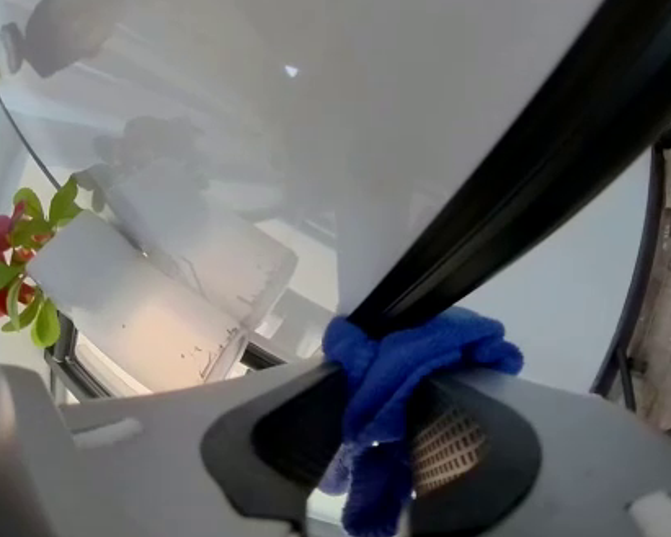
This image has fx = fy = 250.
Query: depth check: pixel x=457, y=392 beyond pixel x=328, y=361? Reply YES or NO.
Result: NO
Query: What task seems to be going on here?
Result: The gripper seems to be wiping a glossy white surface with a cloth.
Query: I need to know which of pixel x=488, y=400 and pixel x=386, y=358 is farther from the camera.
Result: pixel x=386, y=358
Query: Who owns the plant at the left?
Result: The photo can't tell.
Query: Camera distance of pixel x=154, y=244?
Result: 0.136 meters
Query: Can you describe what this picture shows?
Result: A gripper holds a bunched blue cloth against a shiny white surface with a black bar across it, with a white container and a leafy plant with red parts at the left.
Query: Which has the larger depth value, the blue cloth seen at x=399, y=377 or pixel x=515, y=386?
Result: the blue cloth seen at x=399, y=377
